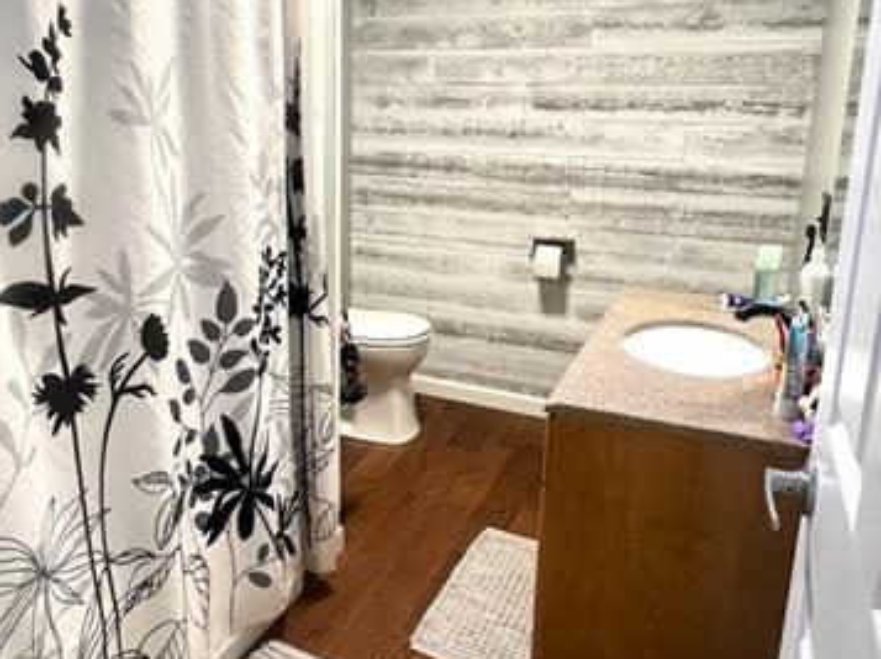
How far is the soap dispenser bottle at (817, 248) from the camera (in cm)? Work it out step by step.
Endpoints: (827, 191), (812, 317)
Physical size ≈ 25.4 cm
Size in pixels = √((827 − 812)² + (317 − 191)²) = 127 px
Focal length ≈ 750 px
Depth = focal length × physical size ÷ size in pixels = 750 × 25.4 ÷ 127 = 150.0 cm
